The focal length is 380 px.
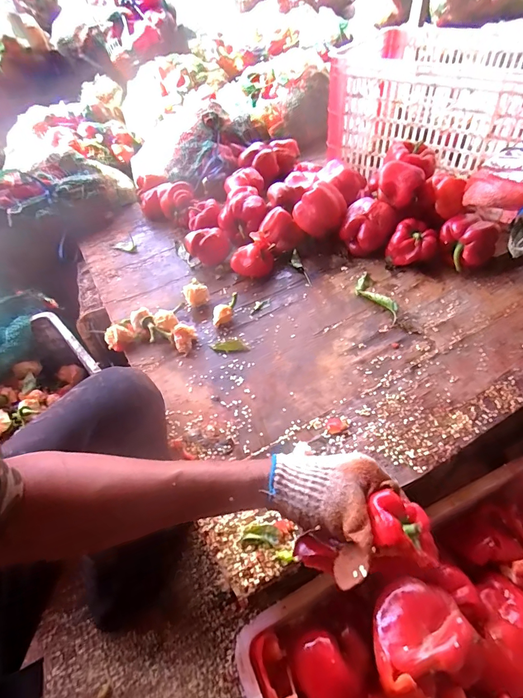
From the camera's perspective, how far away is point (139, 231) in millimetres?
975

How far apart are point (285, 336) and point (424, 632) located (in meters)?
0.443

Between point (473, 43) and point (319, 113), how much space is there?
437mm

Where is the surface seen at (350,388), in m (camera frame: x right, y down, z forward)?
(0.139, 0.061, 0.600)

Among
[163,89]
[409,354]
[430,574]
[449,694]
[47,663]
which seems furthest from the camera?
[163,89]

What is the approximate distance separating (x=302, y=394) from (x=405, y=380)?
16.6 cm

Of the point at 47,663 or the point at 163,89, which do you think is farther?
the point at 163,89

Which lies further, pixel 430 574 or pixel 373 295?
pixel 373 295

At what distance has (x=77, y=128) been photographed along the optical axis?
3.667 ft

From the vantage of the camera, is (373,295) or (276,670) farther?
(373,295)

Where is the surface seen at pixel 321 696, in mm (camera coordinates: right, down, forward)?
(67, 392, 442)

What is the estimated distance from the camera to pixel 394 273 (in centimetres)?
77.6

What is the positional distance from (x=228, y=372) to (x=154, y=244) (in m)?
0.445

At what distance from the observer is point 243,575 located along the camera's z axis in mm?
449

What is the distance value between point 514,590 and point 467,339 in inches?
14.38

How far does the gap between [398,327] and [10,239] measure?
0.913 meters

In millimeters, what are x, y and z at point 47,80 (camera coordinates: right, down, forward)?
(-740, -930, 1307)

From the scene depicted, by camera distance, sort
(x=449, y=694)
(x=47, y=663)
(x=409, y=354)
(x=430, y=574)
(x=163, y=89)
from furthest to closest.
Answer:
(x=163, y=89) → (x=47, y=663) → (x=409, y=354) → (x=430, y=574) → (x=449, y=694)

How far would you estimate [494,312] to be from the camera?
0.690 m

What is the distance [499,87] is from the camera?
2.340 feet

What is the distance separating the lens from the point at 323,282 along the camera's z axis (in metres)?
0.772

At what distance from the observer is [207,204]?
2.933 feet

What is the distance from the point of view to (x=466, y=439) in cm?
53.7
